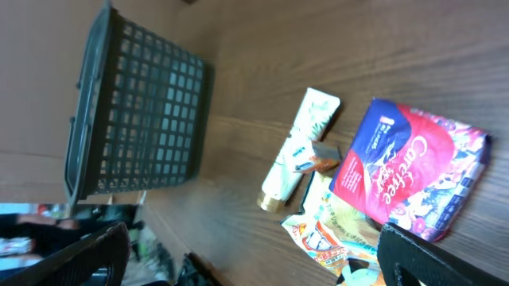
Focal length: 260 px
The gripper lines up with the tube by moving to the right.
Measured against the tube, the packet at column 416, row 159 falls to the right in the image.
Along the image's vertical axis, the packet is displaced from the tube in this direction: down.
